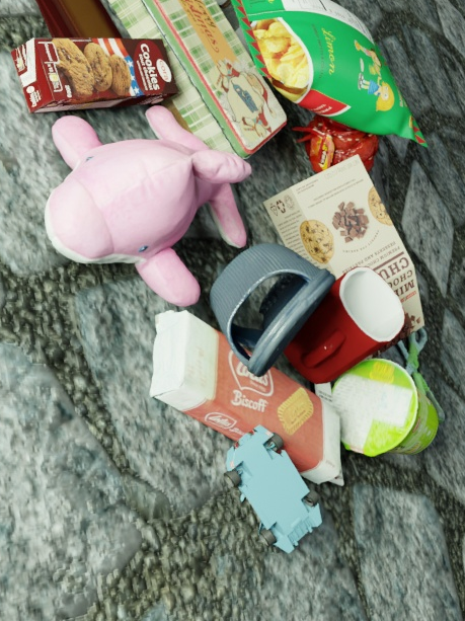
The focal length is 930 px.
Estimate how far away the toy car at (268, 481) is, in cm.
78.6
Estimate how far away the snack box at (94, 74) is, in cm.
78.9
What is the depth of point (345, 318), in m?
0.880
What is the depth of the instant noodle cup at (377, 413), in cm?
98.7
